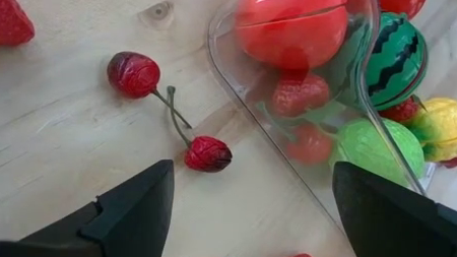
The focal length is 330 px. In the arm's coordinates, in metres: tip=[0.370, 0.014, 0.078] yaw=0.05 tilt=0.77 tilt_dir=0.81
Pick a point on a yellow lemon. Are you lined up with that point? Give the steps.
Yellow lemon: at (443, 126)
Where the gripper would land if it went straight down: (166, 172)
Offset right in the picture ≈ 0.192 m
Offset up in the picture ≈ 0.030 m
Picture right, in the arm's axes = (cos(yaw), sin(yaw)) = (cos(0.05), sin(0.05)) = (0.999, 0.050)
Picture up, in the arm's axes = (-sin(yaw), cos(yaw)) = (-0.050, 0.999)
Move = offset right × picture right + offset up × picture up = 0.192 × (0.999, 0.050) + 0.030 × (-0.050, 0.999) = (0.190, 0.040) m
Target = tip + move = (0.370, 0.014) + (0.190, 0.040) = (0.560, 0.054) m
Distance to move = √(0.190² + 0.040²) = 0.194 m
Lined up (within 0.02 m)? 0.194 ≥ 0.02, so no
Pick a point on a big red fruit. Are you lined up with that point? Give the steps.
Big red fruit: at (292, 13)
Where the gripper would land if it went straight down: (166, 172)
Offset right in the picture ≈ 0.040 m
Offset up in the picture ≈ 0.075 m
Picture right, in the arm's axes = (cos(yaw), sin(yaw)) = (cos(0.05), sin(0.05)) = (0.999, 0.050)
Picture up, in the arm's axes = (-sin(yaw), cos(yaw)) = (-0.050, 0.999)
Move = offset right × picture right + offset up × picture up = 0.040 × (0.999, 0.050) + 0.075 × (-0.050, 0.999) = (0.036, 0.077) m
Target = tip + move = (0.370, 0.014) + (0.036, 0.077) = (0.406, 0.091) m
Distance to move = √(0.036² + 0.077²) = 0.085 m
Lined up (within 0.02 m)? 0.085 ≥ 0.02, so no
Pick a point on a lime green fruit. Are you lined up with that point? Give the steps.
Lime green fruit: at (375, 150)
Where the gripper would land if it went straight down: (166, 172)
Offset right in the picture ≈ 0.108 m
Offset up in the picture ≈ 0.012 m
Picture right, in the arm's axes = (cos(yaw), sin(yaw)) = (cos(0.05), sin(0.05)) = (0.999, 0.050)
Picture up, in the arm's axes = (-sin(yaw), cos(yaw)) = (-0.050, 0.999)
Move = offset right × picture right + offset up × picture up = 0.108 × (0.999, 0.050) + 0.012 × (-0.050, 0.999) = (0.107, 0.017) m
Target = tip + move = (0.370, 0.014) + (0.107, 0.017) = (0.477, 0.031) m
Distance to move = √(0.107² + 0.017²) = 0.108 m
Lined up (within 0.02 m)? 0.108 ≥ 0.02, so no
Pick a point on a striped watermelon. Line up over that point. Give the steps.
Striped watermelon: at (396, 59)
Where the gripper would land if it went straight down: (166, 172)
Offset right in the picture ≈ 0.102 m
Offset up in the picture ≈ 0.060 m
Picture right, in the arm's axes = (cos(yaw), sin(yaw)) = (cos(0.05), sin(0.05)) = (0.999, 0.050)
Picture up, in the arm's axes = (-sin(yaw), cos(yaw)) = (-0.050, 0.999)
Move = offset right × picture right + offset up × picture up = 0.102 × (0.999, 0.050) + 0.060 × (-0.050, 0.999) = (0.099, 0.065) m
Target = tip + move = (0.370, 0.014) + (0.099, 0.065) = (0.469, 0.079) m
Distance to move = √(0.099² + 0.065²) = 0.118 m
Lined up before the move (within 0.02 m)? 0.118 ≥ 0.02, so no
